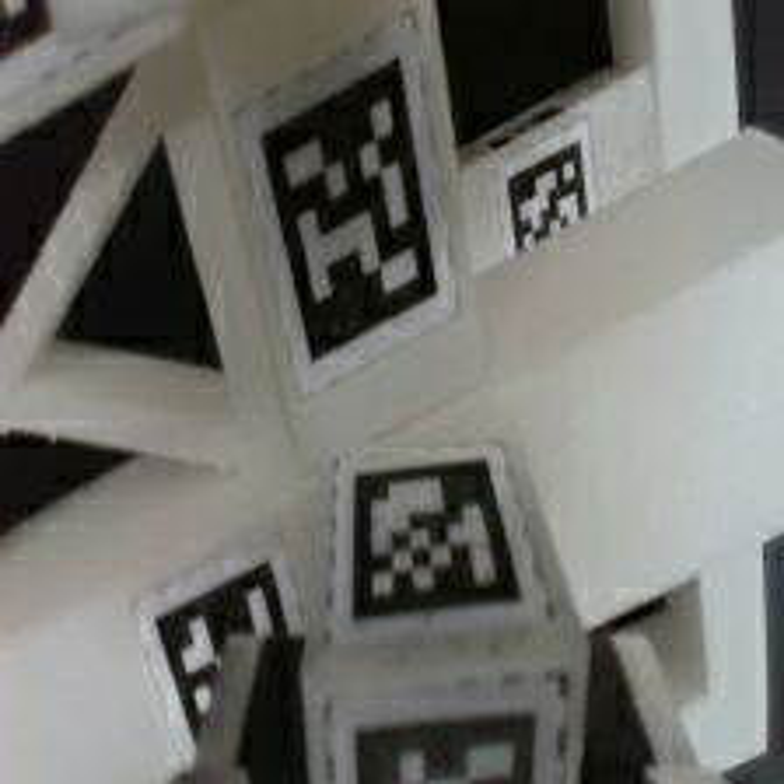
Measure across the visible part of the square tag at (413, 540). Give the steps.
True span: about 2.4 cm
Edge pixels: (332, 549), (524, 530)
Span in pixels = sqrt((524 - 332)^2 + (549 - 530)^2) = 193 px
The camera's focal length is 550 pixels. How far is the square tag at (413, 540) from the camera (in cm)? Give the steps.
Depth = focal length * true span / span in pixels = 550 * 2.4 / 193 = 6.8 cm
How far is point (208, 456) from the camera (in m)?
0.094
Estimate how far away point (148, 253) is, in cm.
17.5
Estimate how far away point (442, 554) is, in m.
0.067
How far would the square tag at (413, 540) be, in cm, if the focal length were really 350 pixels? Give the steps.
Depth = focal length * true span / span in pixels = 350 * 2.4 / 193 = 4.4 cm
